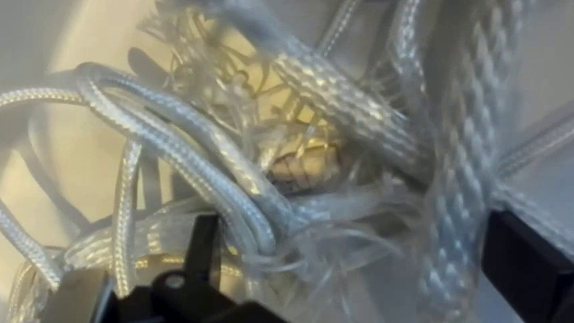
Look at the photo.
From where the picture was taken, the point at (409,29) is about 158 mm away.
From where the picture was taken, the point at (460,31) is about 159 mm away.
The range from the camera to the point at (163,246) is 174 mm.
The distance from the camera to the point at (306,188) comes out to 173 mm.
